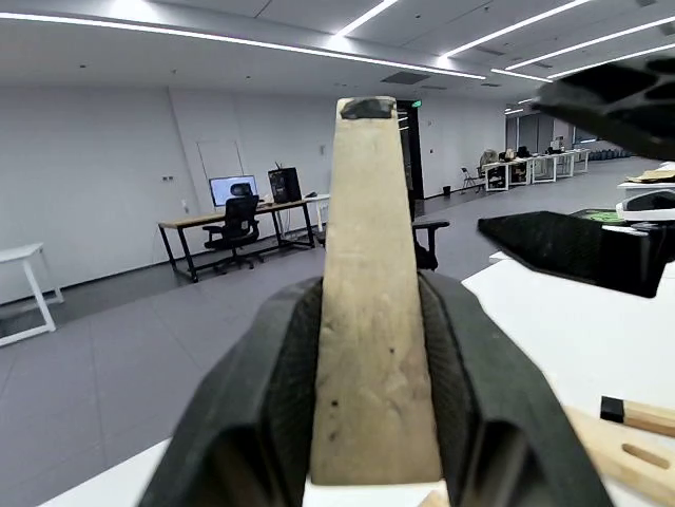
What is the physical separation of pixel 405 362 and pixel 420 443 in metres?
0.017

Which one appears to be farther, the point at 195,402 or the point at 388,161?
the point at 388,161

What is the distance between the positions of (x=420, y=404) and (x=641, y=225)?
14.6 centimetres

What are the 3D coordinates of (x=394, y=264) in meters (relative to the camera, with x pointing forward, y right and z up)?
(0.092, 0.013, 0.002)

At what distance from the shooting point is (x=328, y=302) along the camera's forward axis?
0.284ft

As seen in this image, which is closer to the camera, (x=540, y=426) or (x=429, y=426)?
(x=540, y=426)

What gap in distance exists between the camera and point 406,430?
7.2cm

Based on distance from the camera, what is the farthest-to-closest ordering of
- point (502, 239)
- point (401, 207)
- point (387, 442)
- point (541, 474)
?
1. point (502, 239)
2. point (401, 207)
3. point (387, 442)
4. point (541, 474)

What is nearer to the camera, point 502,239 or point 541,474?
point 541,474

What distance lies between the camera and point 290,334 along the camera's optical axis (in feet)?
0.219

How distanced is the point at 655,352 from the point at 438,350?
51.8 centimetres

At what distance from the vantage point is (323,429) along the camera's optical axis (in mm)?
72

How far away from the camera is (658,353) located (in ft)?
1.341

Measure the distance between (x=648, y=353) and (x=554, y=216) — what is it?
16.39 inches

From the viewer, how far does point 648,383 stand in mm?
358

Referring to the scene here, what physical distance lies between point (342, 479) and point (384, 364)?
0.084 ft

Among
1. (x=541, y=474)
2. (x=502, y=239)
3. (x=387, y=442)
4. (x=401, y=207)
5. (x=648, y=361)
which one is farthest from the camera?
(x=648, y=361)

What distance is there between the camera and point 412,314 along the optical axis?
84 millimetres

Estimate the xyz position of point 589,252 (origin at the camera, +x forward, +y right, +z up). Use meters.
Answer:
(0.143, 0.107, 0.008)

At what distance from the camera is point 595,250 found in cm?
14.2

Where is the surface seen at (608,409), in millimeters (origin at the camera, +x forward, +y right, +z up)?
(315, 256, -137)

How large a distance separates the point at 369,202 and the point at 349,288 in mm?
35

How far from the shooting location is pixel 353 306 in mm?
86
